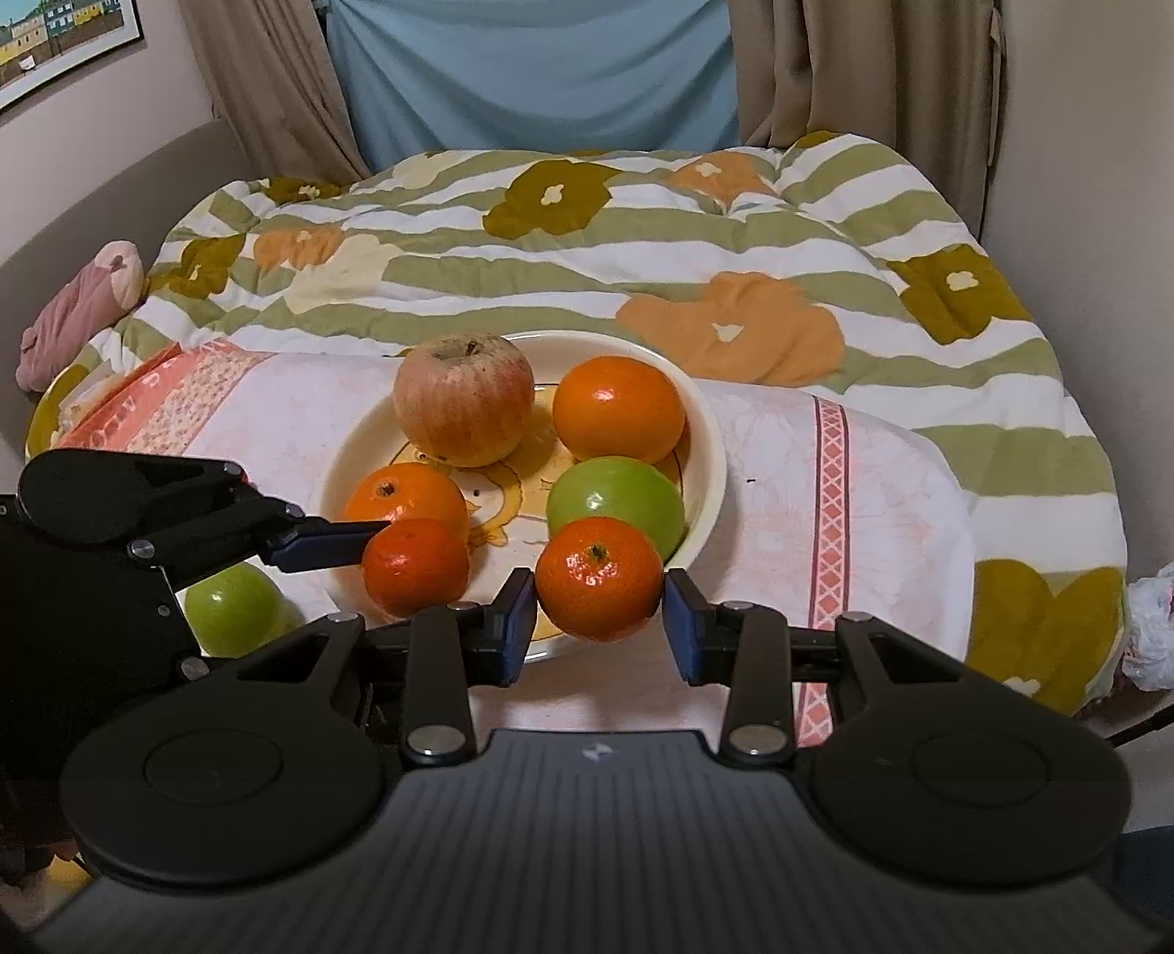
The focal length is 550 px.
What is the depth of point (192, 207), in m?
1.11
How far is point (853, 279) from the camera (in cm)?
62.6
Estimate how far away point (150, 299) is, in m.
0.84
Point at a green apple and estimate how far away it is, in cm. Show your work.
Pixel: (625, 488)
Endpoints: (551, 488), (684, 517)
Size in pixels = √((684 − 551)² + (517 − 488)²) = 136 px
True size ≈ 5.2 cm
Distance = focal length × true size / size in pixels = 550 × 5.2 / 136 = 21.0 cm
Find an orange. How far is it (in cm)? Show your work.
Pixel: (617, 405)
Endpoints: (552, 405), (684, 413)
Size in pixels = √((684 − 552)² + (413 − 405)²) = 132 px
True size ≈ 6.1 cm
Distance = focal length × true size / size in pixels = 550 × 6.1 / 132 = 25.4 cm
